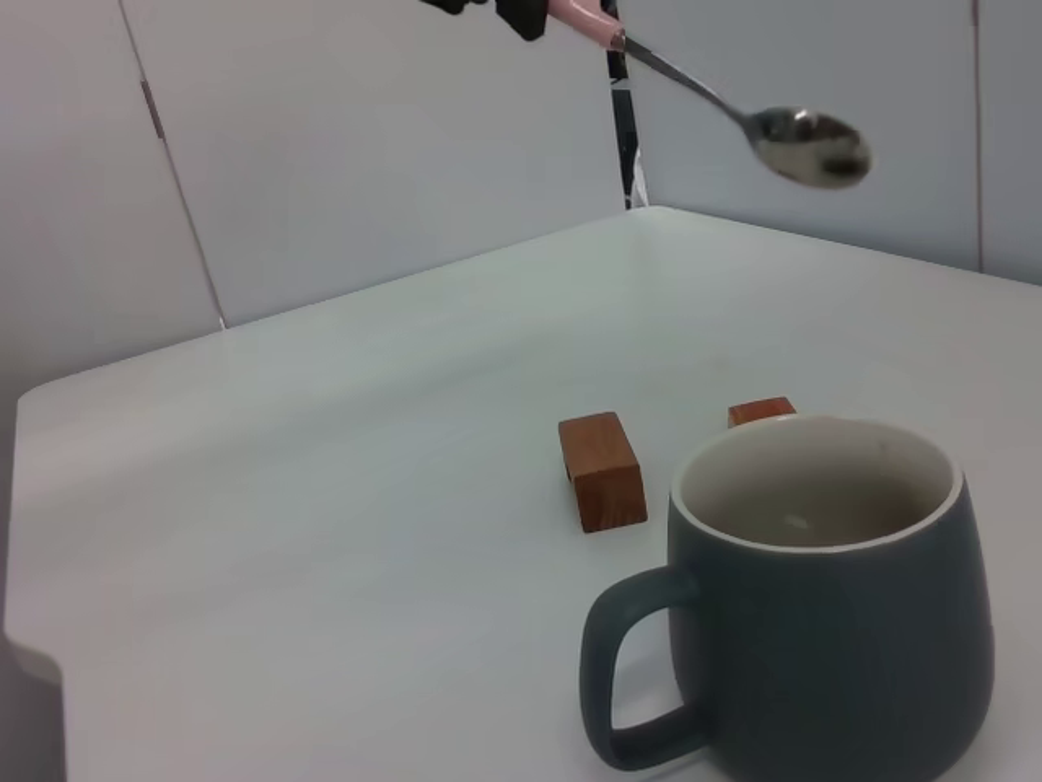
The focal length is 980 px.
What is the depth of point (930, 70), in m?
0.645
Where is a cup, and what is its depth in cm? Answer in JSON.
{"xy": [823, 590], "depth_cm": 24.9}
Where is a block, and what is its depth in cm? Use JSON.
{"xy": [603, 465], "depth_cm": 42.7}
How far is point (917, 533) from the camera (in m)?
0.246
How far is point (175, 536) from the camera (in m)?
0.503
